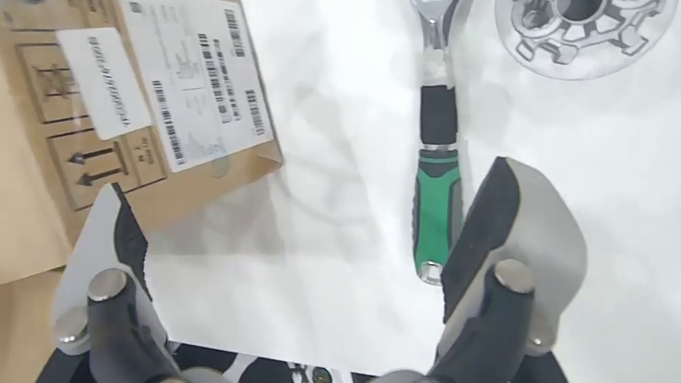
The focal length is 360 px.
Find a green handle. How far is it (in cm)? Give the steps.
Pixel: (436, 210)
Opposite edges: (437, 150), (437, 264)
Size in the image = 264 − 150 = 114 px
Actual size ≈ 6.9 cm
Depth = focal length × actual size ÷ size in the image = 360 × 6.9 ÷ 114 = 21.8 cm
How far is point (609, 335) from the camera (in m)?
0.193
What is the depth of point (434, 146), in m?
0.203
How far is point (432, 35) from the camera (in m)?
0.188
